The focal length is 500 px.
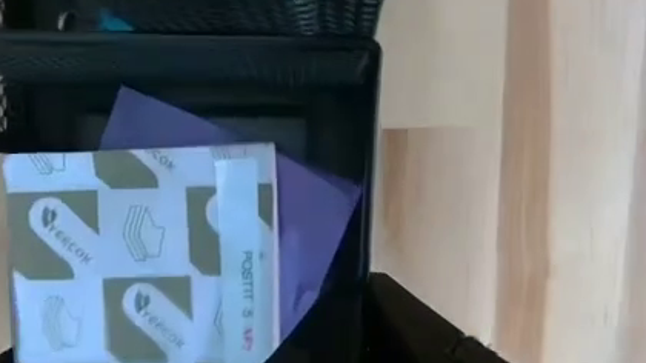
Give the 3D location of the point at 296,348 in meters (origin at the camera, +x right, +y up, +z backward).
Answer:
(-0.004, -0.024, -0.069)

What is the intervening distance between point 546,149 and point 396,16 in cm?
6.5

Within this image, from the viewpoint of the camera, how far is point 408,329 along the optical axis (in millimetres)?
76

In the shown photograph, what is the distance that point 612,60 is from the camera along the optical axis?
15.8cm

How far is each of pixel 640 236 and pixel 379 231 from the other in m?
0.088

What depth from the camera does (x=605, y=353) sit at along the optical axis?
0.174m

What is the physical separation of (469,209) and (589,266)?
47 millimetres

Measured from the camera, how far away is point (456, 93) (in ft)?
0.528

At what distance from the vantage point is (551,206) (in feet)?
0.545

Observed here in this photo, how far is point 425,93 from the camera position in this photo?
16.1 centimetres

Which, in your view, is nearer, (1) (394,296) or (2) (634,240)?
(1) (394,296)

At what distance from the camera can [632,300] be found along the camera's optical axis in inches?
6.73

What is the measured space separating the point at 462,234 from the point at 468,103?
0.043 meters

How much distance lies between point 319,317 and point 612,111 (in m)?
0.131

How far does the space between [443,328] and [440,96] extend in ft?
0.327

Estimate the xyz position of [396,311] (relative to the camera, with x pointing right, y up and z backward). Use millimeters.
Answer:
(12, -22, -83)

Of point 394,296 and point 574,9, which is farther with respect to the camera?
point 574,9

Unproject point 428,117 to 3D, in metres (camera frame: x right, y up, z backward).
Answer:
(0.034, 0.020, -0.162)

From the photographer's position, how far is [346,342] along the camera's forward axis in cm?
7.2

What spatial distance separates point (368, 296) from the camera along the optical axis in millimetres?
91
